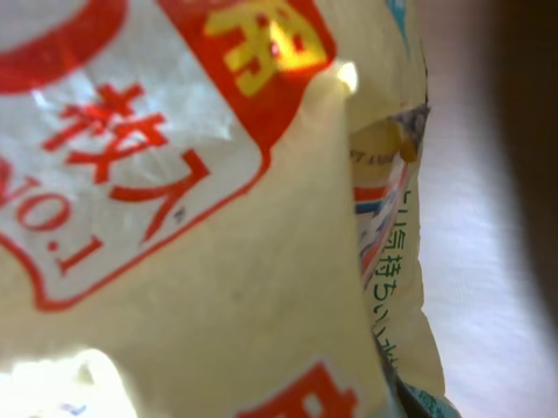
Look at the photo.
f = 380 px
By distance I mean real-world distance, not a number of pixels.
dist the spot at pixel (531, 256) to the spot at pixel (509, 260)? My estimate is 0.8 cm.
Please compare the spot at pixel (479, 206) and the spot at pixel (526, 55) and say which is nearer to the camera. The spot at pixel (526, 55) sits closer.
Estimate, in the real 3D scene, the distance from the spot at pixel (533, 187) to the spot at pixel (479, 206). It's about 2.0 cm.
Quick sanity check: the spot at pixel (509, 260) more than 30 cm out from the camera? no
